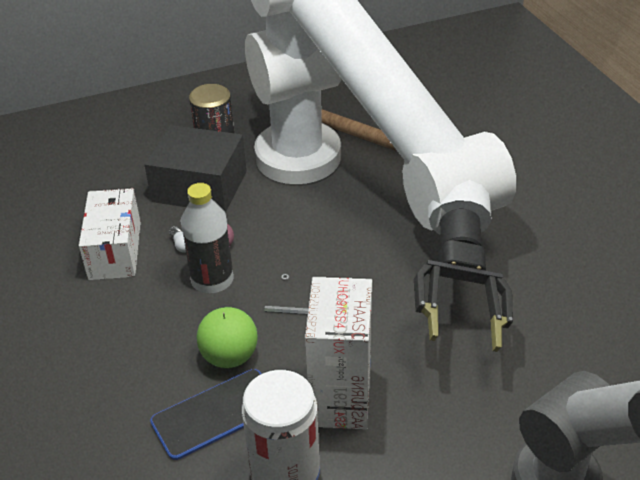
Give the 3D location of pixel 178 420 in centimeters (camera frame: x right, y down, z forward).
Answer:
(-17.5, 22.3, 110.1)

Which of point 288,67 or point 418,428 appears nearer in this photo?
point 418,428

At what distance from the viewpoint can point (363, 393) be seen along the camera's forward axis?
3.432ft

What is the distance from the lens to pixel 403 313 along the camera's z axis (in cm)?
123.6

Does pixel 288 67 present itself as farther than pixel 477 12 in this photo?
No

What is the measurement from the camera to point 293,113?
4.568 ft

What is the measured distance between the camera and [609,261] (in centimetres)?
130.2

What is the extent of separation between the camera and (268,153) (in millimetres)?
1461

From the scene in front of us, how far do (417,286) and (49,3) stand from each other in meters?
0.855

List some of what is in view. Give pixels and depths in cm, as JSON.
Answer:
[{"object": "box", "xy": [340, 350], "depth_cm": 99.8}]

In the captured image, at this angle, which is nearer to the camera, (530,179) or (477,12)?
(530,179)

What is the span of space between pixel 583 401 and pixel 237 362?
17.59 inches

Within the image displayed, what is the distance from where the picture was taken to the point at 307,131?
4.661 ft

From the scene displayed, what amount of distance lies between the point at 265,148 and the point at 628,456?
2.423 ft

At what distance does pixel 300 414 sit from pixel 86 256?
1.581 feet

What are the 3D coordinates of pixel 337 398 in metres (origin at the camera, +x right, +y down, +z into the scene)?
(0.021, 0.188, 1.056)

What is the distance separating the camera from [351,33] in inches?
47.65

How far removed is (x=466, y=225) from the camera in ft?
3.822
